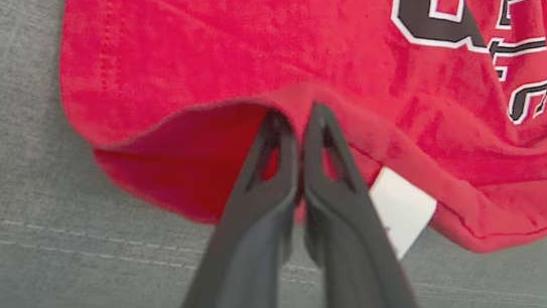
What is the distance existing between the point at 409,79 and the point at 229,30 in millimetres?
93

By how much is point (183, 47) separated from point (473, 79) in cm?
15.1

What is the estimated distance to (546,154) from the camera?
272mm

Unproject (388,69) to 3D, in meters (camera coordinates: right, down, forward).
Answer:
(0.051, -0.037, 0.214)

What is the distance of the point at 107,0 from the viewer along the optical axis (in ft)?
0.474

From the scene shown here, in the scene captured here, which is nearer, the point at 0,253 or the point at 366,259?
the point at 366,259

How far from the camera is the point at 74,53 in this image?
143 millimetres

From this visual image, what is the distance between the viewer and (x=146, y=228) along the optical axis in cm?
17.9

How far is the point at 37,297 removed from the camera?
17.7cm

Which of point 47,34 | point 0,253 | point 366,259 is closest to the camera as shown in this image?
point 366,259

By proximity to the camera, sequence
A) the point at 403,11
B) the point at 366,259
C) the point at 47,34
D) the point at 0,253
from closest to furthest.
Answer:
the point at 366,259 < the point at 47,34 < the point at 0,253 < the point at 403,11

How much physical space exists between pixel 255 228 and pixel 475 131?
196 mm

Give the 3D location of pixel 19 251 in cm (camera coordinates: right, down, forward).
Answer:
(-8.1, 3.1, 16.2)

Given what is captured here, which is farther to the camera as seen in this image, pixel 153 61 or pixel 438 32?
pixel 438 32

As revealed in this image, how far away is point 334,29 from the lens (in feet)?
0.637

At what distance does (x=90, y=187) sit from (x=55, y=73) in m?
0.039

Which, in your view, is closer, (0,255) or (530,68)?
(0,255)

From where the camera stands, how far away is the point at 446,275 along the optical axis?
29.1cm

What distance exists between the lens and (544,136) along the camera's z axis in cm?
29.0

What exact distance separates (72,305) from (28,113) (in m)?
0.079

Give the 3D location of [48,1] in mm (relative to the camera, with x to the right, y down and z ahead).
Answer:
(-64, -44, 137)

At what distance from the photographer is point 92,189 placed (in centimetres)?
16.2
